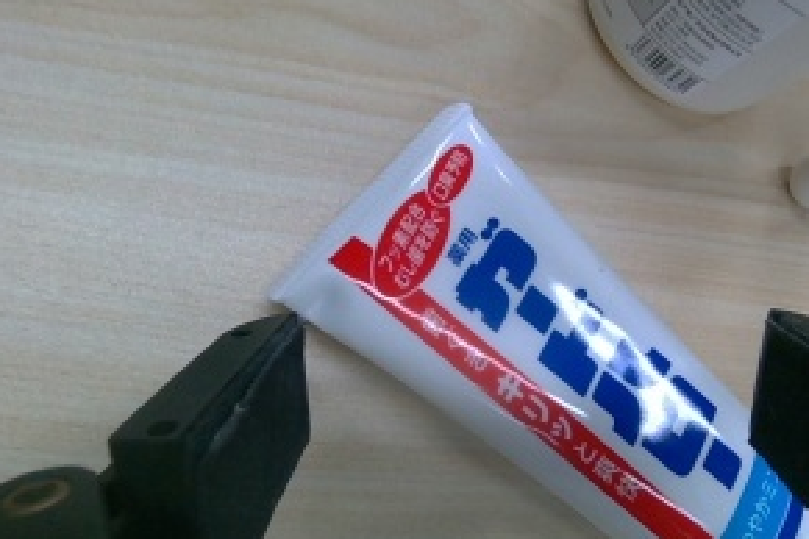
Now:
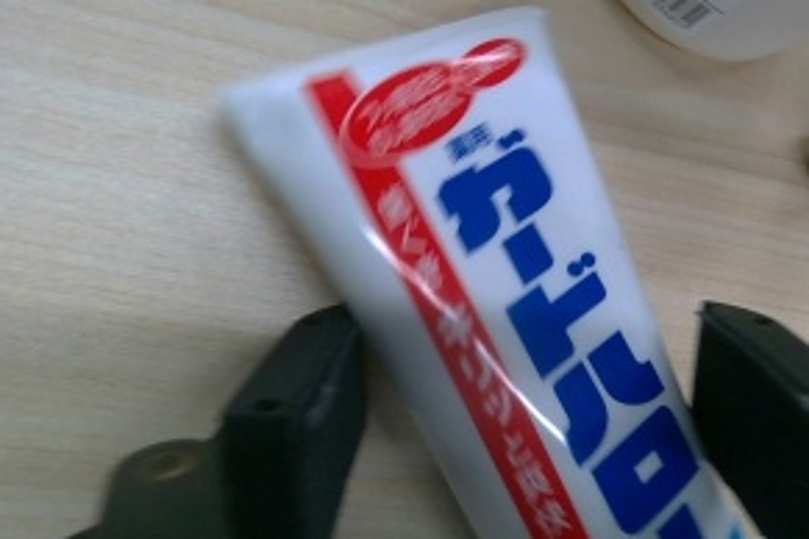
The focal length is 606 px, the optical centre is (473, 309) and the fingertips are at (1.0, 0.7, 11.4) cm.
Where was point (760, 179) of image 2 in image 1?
[750, 203]
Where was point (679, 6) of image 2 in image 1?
[675, 78]
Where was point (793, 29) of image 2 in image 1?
[764, 88]
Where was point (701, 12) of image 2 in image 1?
[692, 82]
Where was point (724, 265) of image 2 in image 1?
[728, 273]
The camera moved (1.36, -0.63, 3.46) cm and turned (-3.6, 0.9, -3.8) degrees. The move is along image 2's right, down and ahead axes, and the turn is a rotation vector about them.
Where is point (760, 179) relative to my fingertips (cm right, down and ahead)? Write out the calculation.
Same point in image 1: (750, 203)
Lens distortion: small
With the camera's turn undone = (750, 203) rotated by (3.6, -0.9, 3.8) degrees = (750, 183)
Disparity in x = 750 − 760 = -10 px
Pixels from centre = 750 − 473 = 277 px
Depth = (focal length × move right − pixels from centre × move ahead) / disparity = (606 × 1.36 − 277 × 3.46) / (-10) = (824.16 − 958.42) / (-10) = -134.26 / (-10) = 13.4 cm
Right of the camera = (x − centre x) × depth / focal length = (760 − 473) × 13.4 / 606 = 6.3 cm
Down from the camera = (y − centre y) × depth / focal length = (179 − 309) × 13.4 / 606 = -2.9 cm
Offset = (right, down, depth) − fingertips = (6.3, -2.9, 13.4) − (1.0, 0.7, 11.4) = (5.3, -3.6, 2.0) cm
Between the fingers? no
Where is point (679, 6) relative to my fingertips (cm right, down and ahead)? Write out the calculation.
Same point in image 1: (675, 78)
Lens distortion: small
With the camera's turn undone = (675, 78) rotated by (3.6, -0.9, 3.8) degrees = (686, 49)
Disparity in y = 49 − 6 = 43 px
Pixels from centre = 49 − 309 = -260 px
Depth = (focal length × move down − pixels from centre × move ahead) / disparity = (606 × (-0.63) − (-260) × 3.46) / 43 = (-381.78 − (-899.6)) / 43 = 517.82 / 43 = 12.0 cm
Right of the camera = (x − centre x) × depth / focal length = (679 − 473) × 12.0 / 606 = 4.1 cm
Down from the camera = (y − centre y) × depth / focal length = (6 − 309) × 12.0 / 606 = -6.0 cm
Offset = (right, down, depth) − fingertips = (4.1, -6.0, 12.0) − (1.0, 0.7, 11.4) = (3.1, -6.7, 0.6) cm
Between the fingers? no
